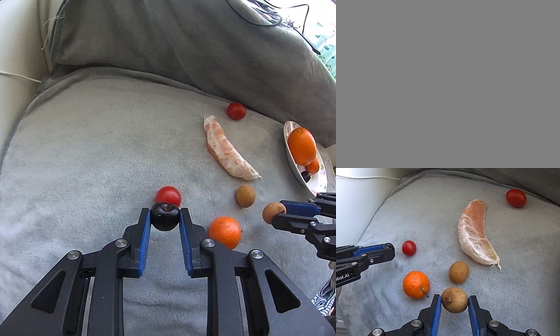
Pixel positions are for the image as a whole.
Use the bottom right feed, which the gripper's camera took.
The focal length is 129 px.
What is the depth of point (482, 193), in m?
0.202
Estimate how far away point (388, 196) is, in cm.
31.2
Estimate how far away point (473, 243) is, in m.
0.151
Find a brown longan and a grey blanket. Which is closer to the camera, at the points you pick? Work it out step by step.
Brown longan: at (454, 300), depth ≈ 11.4 cm
Grey blanket: at (525, 264), depth ≈ 14.3 cm
Compare the depths: 11.4 < 14.3
Answer: brown longan
